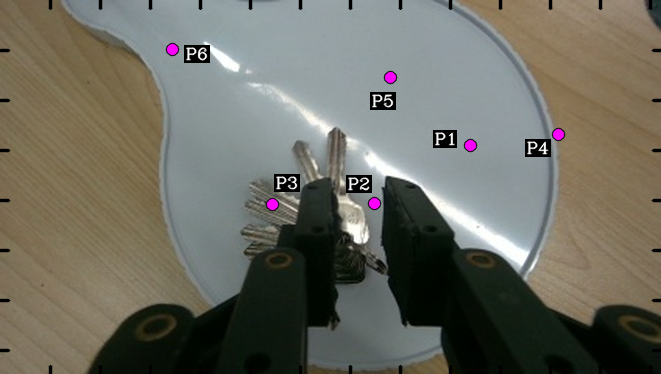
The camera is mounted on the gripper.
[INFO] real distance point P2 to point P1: 4.8 centimetres
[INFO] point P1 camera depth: 14.5 centimetres
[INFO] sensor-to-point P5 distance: 15.0 centimetres
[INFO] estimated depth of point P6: 15.6 centimetres
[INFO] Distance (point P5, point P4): 8.1 centimetres
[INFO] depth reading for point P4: 15.2 centimetres
